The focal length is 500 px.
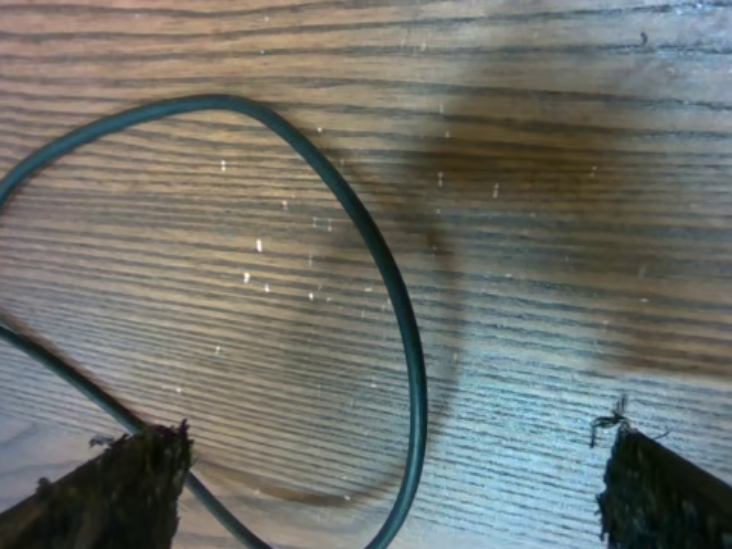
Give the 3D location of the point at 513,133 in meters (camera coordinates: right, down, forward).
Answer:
(0.032, -0.030, 0.104)

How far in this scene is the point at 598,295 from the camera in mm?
107

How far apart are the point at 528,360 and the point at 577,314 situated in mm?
16

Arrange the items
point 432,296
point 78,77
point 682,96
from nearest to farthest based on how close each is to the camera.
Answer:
point 682,96, point 432,296, point 78,77

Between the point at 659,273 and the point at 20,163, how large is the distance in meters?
0.182

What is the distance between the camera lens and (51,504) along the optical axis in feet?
0.212

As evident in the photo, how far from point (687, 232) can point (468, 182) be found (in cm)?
4.6

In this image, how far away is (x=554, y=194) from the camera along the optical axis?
0.342ft

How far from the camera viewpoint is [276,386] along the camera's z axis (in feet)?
0.488

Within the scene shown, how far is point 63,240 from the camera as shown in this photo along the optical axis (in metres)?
0.165

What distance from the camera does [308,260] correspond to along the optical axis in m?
0.132

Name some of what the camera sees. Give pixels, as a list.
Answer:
- cable (414,366)

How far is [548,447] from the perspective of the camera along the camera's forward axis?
0.398ft

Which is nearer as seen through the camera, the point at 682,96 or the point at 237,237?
the point at 682,96

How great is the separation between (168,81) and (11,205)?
79 millimetres

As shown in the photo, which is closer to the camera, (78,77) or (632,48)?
(632,48)

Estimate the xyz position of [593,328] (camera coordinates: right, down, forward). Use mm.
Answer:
(52, 12, 109)

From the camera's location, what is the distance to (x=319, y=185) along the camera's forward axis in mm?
125
